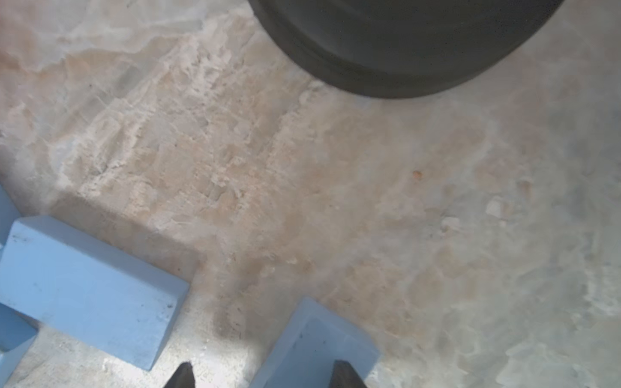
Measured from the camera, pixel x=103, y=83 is 9.9 centimeters away.
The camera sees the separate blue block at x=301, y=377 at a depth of 9.4 centimeters.
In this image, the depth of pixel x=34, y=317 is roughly 8.5 centimeters.
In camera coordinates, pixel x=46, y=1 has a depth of 9.6 centimeters.
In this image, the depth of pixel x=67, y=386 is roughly 10.1 centimeters.
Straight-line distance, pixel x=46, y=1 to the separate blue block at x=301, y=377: 15.6 centimeters.
